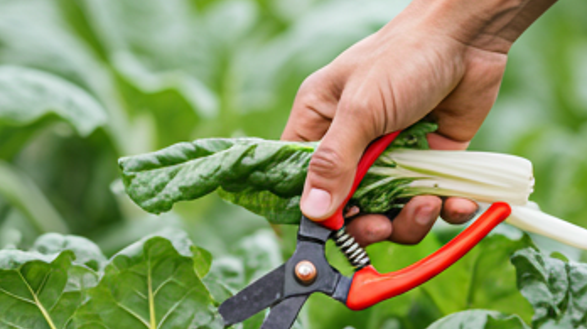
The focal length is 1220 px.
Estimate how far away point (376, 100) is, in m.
0.74
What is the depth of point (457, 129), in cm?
84.8
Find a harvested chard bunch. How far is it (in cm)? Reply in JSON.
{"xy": [376, 193], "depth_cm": 78.0}
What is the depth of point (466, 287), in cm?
80.9
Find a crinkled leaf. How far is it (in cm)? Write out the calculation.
Location: (238, 177)
Opposite edges: (120, 167), (400, 188)
Size in the image = √((400 - 120)² + (188 - 167)²) = 281 px
Real size ≈ 16.8 cm
Distance = focal length × real size / size in the image = 1220 × 16.8 / 281 = 72.9 cm
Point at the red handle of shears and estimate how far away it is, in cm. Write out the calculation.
Location: (422, 269)
Opposite edges: (353, 275), (511, 210)
Size in the image = √((511 - 353)² + (275 - 210)²) = 171 px
Real size ≈ 10.2 cm
Distance = focal length × real size / size in the image = 1220 × 10.2 / 171 = 72.8 cm
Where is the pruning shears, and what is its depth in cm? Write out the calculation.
Location: (331, 279)
Opposite edges: (226, 326), (506, 204)
Size in the image = √((506 - 226)² + (326 - 204)²) = 305 px
Real size ≈ 18.0 cm
Distance = focal length × real size / size in the image = 1220 × 18.0 / 305 = 72.0 cm
